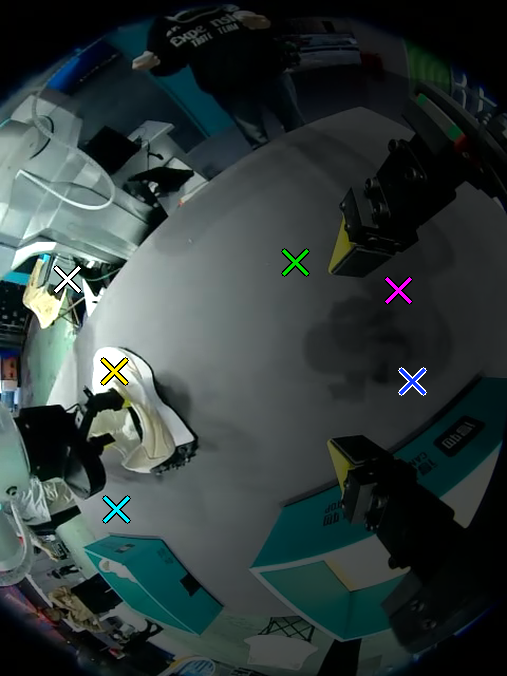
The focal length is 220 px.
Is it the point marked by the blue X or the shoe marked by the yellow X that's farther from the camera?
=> The shoe marked by the yellow X.
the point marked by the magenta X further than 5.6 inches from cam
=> Yep.
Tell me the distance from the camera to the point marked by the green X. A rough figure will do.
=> 12 inches.
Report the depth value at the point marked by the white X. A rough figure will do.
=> 37 inches.
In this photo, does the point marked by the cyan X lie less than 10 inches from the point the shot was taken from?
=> Nope.
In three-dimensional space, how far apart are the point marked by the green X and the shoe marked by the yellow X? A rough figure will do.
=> 14 inches.
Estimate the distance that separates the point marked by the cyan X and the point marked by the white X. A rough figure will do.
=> 49 inches.
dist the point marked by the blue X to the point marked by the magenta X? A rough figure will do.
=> 5 inches.
